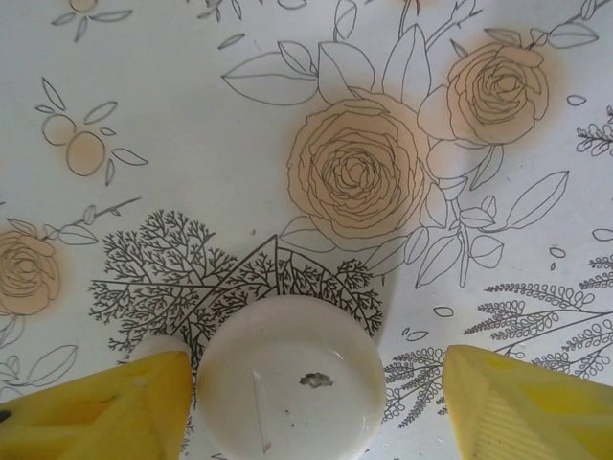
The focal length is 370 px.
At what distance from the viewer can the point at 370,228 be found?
10.4 cm

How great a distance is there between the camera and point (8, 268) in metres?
0.112

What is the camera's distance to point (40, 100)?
10.5 cm

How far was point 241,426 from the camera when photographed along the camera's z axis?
0.091 metres

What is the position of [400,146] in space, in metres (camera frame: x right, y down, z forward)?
(0.025, -0.023, 0.101)

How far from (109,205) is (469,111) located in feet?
0.342

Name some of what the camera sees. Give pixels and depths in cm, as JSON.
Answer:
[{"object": "round white case", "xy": [292, 379], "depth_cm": 8.8}]

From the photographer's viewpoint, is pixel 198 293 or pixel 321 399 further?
pixel 198 293

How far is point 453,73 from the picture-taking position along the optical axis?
0.321 feet

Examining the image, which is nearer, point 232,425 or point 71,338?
point 232,425

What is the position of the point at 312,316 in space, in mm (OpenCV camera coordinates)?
(1, 21, 92)

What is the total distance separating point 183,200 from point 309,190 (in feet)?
0.119

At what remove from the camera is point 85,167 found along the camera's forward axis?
0.107 meters

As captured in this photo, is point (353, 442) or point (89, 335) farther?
point (89, 335)

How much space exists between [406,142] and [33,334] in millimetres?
126

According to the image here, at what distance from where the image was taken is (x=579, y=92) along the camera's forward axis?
0.096 metres

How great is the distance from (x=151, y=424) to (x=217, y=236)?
5.0 centimetres

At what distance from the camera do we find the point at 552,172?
99 millimetres
